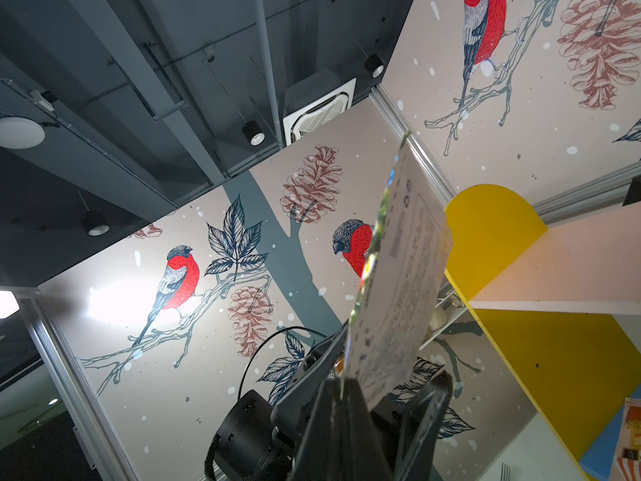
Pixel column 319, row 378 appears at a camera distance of 19 cm.
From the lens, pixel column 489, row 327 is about 40 cm away.
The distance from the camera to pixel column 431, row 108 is 70 cm.
